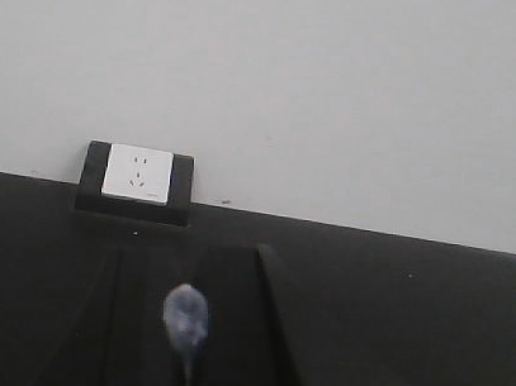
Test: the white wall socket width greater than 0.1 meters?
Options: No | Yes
No
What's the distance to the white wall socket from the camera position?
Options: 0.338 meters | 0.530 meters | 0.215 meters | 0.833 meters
0.833 meters
